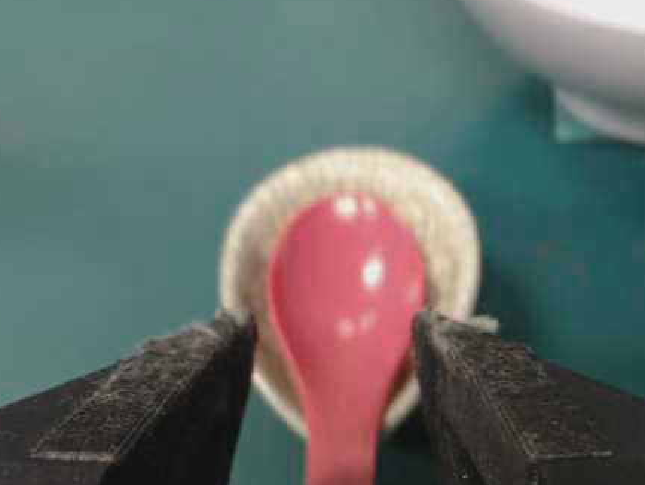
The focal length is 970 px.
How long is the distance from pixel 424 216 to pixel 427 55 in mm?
108

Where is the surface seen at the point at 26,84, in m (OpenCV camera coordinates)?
(-0.104, -0.055, 0.346)

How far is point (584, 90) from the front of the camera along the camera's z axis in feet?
0.834

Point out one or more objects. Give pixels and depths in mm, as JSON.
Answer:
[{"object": "pink-red spoon", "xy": [345, 302], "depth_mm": 234}, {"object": "white bowl", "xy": [596, 36], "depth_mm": 228}]

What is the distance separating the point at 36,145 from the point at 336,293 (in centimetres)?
13.5

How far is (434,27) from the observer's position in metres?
0.349

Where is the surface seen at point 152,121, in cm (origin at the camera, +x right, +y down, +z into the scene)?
(-5.6, -4.0, 32.5)

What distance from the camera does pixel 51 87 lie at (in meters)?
0.343

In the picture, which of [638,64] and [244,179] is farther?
[244,179]

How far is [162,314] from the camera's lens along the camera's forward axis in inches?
10.41

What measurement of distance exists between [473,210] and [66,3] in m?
0.192

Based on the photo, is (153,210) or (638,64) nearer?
(638,64)

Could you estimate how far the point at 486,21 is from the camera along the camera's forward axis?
0.257 m

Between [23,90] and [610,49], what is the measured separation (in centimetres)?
20.7

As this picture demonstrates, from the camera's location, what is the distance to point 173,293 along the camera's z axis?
0.269 m

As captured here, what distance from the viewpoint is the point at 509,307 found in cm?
25.5

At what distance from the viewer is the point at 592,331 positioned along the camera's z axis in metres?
0.247

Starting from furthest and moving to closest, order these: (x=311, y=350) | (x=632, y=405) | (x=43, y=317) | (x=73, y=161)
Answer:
(x=73, y=161)
(x=43, y=317)
(x=311, y=350)
(x=632, y=405)
